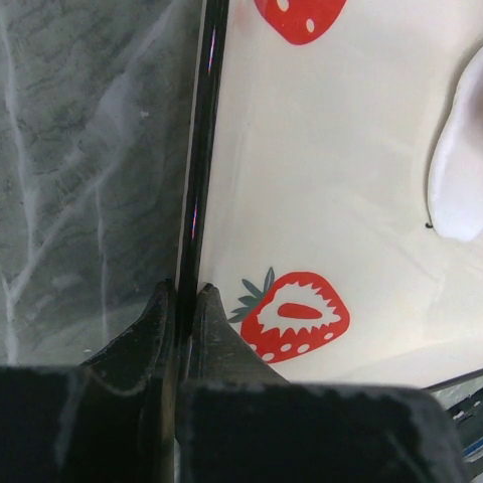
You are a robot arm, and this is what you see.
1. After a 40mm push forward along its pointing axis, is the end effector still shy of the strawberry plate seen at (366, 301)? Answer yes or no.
no
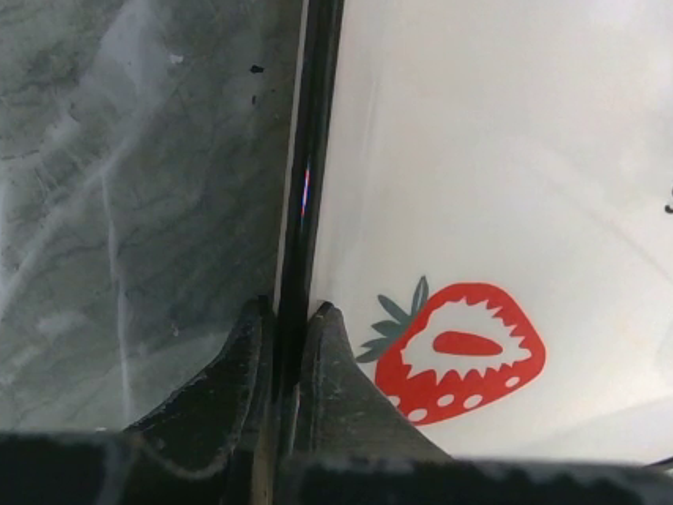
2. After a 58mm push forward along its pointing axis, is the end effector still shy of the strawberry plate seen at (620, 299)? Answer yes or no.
no
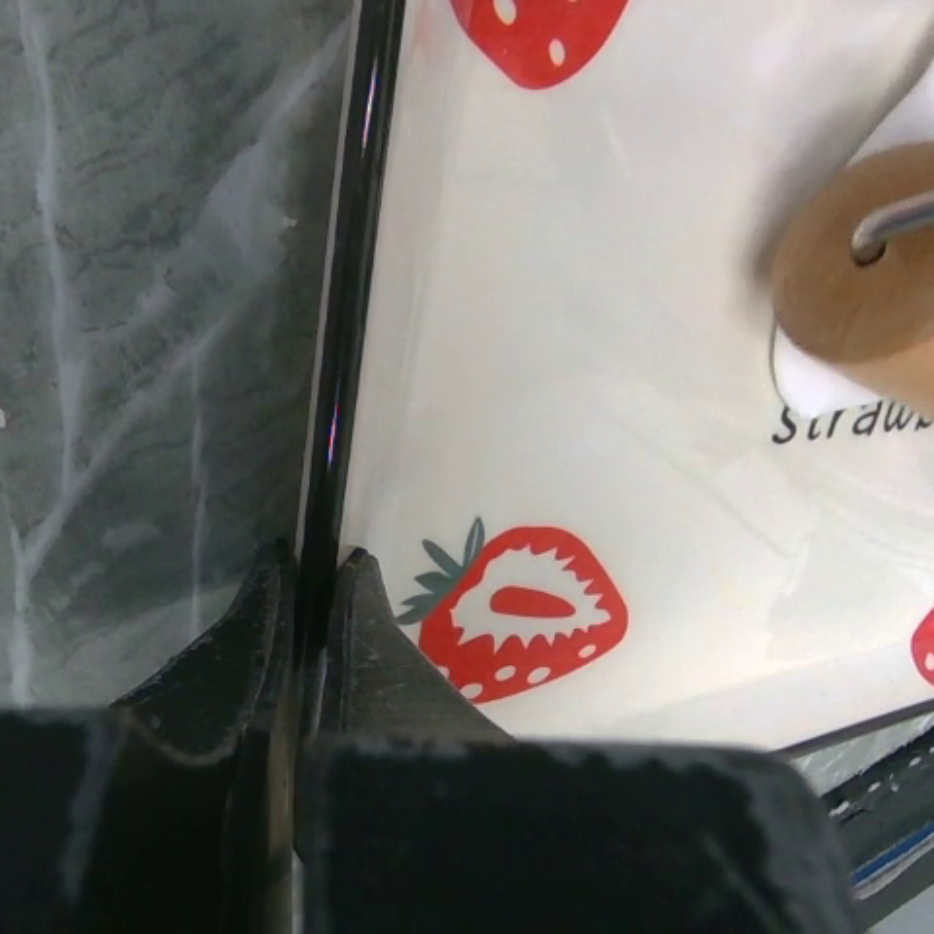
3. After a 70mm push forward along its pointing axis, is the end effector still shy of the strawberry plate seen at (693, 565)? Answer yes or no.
no
